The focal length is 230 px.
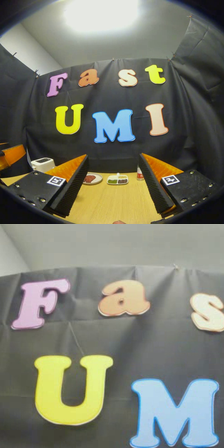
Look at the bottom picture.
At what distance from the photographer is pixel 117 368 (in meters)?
0.981

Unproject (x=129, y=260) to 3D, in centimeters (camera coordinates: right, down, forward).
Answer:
(22.9, -116.1, 280.1)

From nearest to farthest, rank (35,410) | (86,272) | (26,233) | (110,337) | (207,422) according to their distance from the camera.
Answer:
1. (207,422)
2. (35,410)
3. (110,337)
4. (86,272)
5. (26,233)

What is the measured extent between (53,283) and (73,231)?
1562 mm

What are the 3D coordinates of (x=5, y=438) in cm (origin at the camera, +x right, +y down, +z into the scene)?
(-50.8, 52.0, 84.4)

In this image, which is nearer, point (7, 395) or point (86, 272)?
point (7, 395)

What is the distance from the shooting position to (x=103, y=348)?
1.037m

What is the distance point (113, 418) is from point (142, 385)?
0.684ft

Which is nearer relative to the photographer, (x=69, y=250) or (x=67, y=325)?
(x=67, y=325)

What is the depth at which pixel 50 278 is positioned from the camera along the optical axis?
4.345 ft

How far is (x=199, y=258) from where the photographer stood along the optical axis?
2.534m

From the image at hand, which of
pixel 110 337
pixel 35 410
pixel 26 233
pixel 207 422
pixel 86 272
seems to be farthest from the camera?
pixel 26 233

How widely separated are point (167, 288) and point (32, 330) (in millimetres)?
776

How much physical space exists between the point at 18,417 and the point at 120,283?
969 millimetres

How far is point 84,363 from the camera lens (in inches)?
39.51

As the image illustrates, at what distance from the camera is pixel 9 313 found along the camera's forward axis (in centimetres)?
121.9

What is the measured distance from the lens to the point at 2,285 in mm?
1354

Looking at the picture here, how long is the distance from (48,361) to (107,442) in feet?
1.686

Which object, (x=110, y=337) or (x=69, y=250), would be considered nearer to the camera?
(x=110, y=337)

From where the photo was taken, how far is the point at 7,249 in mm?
2399

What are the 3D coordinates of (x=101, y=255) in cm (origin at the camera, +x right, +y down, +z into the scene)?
(-12.6, -123.3, 278.1)

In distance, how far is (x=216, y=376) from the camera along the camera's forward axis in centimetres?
91.6

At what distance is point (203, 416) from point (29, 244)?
289.8cm
